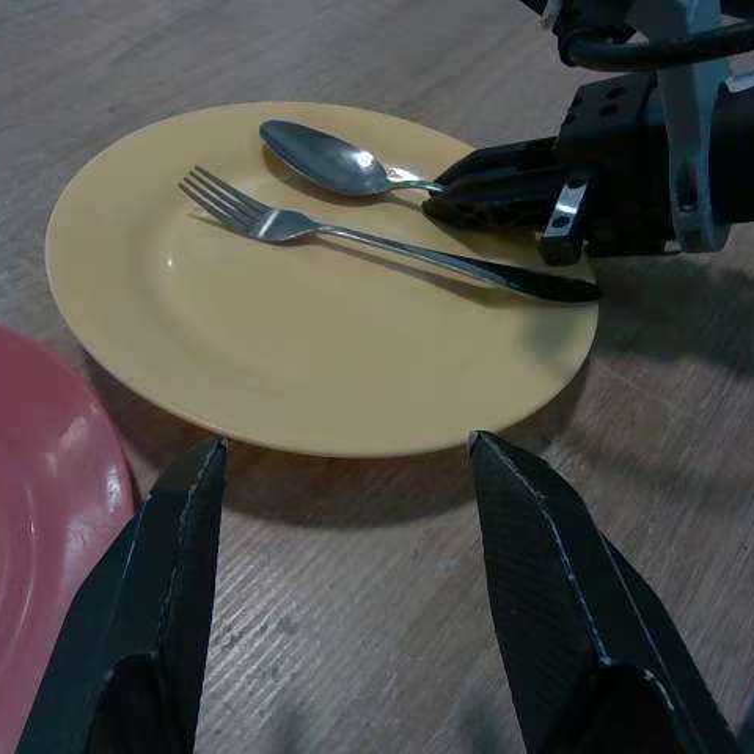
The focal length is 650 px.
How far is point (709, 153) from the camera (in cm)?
22.6
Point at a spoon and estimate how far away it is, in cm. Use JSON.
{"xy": [344, 168], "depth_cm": 31.4}
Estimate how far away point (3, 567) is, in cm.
20.0
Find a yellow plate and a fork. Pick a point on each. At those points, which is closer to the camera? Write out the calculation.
Yellow plate: at (310, 346), depth: about 25.7 cm
Fork: at (233, 208), depth: about 30.2 cm
Depths: 25.7 < 30.2
Closer: yellow plate
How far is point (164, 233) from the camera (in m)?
0.289
